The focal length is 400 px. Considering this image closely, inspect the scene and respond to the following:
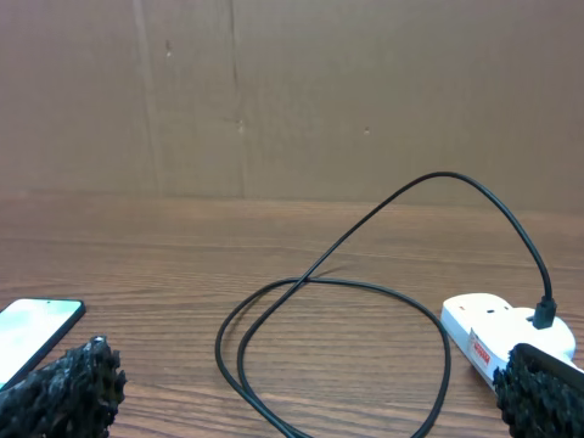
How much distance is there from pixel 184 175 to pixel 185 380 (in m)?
0.403

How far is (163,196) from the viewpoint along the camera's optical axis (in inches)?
26.52

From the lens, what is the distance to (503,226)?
0.538 meters

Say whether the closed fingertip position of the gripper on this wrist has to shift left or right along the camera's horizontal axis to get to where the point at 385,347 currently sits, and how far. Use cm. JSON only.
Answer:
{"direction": "right", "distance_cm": 7.8}

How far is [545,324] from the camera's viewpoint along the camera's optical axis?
27.5 centimetres

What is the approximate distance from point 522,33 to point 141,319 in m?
0.577

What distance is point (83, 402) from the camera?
8.2 centimetres

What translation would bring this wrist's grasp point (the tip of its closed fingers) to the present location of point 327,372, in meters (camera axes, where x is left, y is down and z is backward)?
(-0.024, 0.092, -0.229)

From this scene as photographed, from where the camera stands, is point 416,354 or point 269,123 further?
point 269,123

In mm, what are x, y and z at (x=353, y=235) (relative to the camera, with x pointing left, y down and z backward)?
(-84, 22, -531)

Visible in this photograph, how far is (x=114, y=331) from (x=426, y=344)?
288 millimetres

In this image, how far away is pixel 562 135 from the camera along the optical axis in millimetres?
542

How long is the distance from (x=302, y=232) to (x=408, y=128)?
22.1cm

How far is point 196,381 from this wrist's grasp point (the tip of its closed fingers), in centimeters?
26.0

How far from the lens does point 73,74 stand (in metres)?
0.620

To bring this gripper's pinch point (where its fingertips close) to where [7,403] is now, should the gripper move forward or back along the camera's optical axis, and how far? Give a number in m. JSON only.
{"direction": "back", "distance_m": 0.030}

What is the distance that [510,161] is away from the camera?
1.863ft

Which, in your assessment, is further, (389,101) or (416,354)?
(389,101)

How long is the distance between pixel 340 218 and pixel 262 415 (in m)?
0.338

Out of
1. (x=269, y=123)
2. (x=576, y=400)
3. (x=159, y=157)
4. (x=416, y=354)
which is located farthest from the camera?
(x=159, y=157)

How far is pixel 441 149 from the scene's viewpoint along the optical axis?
578 mm

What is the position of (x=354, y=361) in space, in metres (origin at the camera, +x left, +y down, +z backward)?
(-0.054, 0.121, -0.332)

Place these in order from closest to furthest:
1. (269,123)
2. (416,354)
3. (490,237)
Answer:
(416,354), (490,237), (269,123)

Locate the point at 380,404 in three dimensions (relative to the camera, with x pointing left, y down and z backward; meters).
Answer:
(-0.067, 0.140, -0.294)

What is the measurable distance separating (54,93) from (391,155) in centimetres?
53.4

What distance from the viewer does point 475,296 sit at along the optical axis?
1.196ft

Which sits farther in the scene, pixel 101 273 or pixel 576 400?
pixel 101 273
